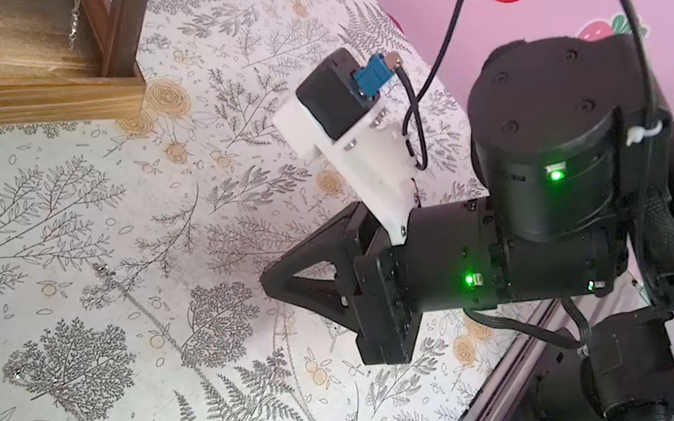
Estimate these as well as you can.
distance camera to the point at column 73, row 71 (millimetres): 421
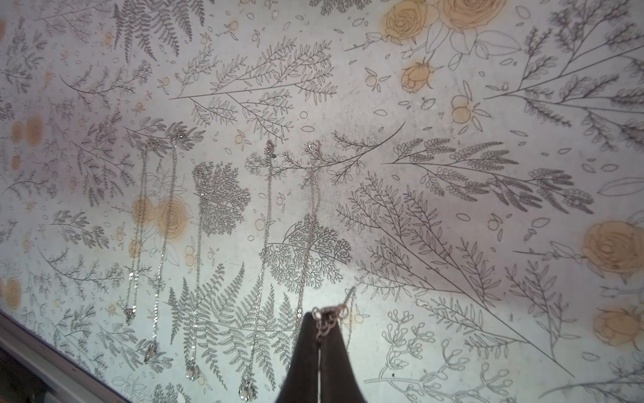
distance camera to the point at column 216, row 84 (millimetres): 207
